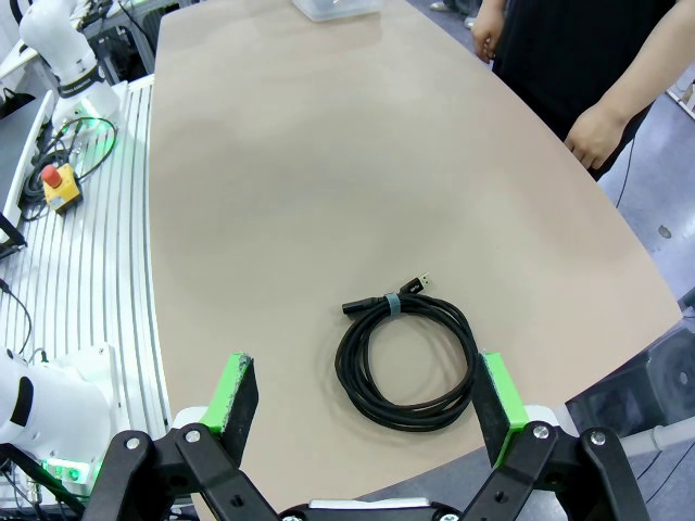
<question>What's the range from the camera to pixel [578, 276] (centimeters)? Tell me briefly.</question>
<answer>It's roughly 40.4 cm from the lens.</answer>
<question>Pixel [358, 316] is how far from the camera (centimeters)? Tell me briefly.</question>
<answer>39.5 cm, roughly.</answer>
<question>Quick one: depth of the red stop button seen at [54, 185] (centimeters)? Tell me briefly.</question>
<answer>65.2 cm from the camera.</answer>
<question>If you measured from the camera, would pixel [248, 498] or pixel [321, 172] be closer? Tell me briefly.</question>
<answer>Pixel [248, 498] is closest.</answer>
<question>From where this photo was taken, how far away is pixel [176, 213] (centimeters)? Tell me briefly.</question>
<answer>About 47.9 cm from the camera.</answer>
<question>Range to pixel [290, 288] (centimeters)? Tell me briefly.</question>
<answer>Roughly 41.6 cm from the viewpoint.</answer>
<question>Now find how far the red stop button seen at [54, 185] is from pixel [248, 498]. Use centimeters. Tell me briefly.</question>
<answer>That's roughly 86.3 cm.</answer>
